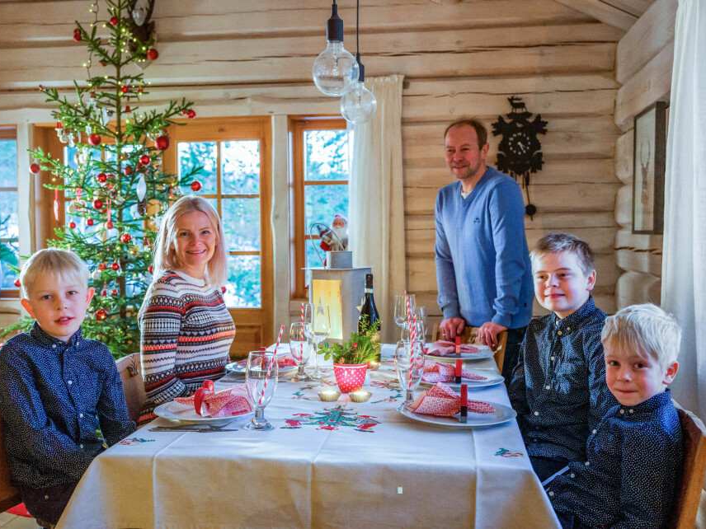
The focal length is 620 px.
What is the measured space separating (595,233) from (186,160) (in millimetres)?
3071

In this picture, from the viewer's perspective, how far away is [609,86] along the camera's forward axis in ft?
13.9

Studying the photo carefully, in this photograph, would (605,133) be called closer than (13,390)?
No

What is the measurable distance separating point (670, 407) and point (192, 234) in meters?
1.67

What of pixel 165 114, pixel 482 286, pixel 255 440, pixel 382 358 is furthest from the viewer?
pixel 165 114

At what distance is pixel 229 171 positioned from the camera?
4.81m

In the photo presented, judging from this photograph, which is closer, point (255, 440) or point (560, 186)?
point (255, 440)

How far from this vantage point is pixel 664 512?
1444mm

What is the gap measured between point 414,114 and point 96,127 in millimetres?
2138

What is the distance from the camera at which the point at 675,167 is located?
292 centimetres

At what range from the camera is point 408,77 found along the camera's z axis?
4460 millimetres

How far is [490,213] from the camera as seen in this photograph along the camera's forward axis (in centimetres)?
322

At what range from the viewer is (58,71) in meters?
4.68

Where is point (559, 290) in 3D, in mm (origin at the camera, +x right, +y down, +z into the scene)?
(665, 84, 2017)

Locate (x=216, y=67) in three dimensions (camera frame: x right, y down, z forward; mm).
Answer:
(-1007, -1456, 4578)

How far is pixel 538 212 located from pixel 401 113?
1184mm

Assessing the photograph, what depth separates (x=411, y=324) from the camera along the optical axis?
6.68 feet

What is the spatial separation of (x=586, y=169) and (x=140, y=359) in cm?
333

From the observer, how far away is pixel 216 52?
4574 millimetres

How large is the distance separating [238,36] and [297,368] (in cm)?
316

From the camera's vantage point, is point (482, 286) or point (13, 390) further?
point (482, 286)

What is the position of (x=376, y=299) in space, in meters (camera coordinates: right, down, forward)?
(0.17, 0.25, 4.44)

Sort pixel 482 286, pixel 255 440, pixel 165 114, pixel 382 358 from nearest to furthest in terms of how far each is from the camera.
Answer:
pixel 255 440 → pixel 382 358 → pixel 482 286 → pixel 165 114
